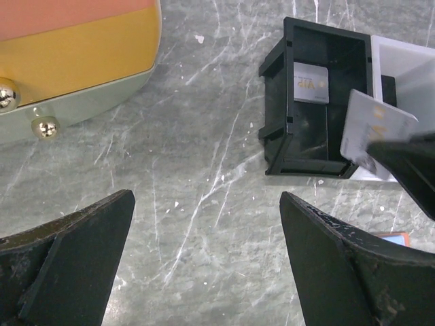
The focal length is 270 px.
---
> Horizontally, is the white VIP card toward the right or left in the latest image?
right
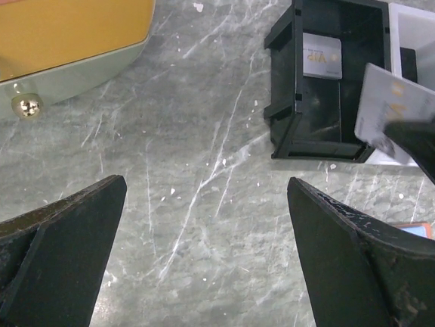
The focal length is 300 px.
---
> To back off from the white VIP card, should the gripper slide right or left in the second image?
left
